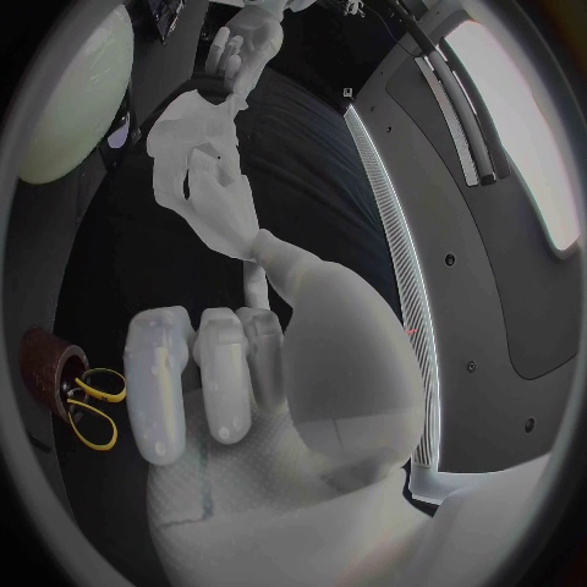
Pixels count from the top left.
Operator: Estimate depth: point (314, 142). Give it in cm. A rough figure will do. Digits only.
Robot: 116
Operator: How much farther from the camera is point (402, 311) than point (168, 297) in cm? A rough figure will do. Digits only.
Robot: 76
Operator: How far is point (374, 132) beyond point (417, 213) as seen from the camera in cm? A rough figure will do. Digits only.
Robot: 37
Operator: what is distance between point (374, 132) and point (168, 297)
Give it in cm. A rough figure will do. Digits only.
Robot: 239
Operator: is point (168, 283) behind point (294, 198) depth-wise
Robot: Nope.
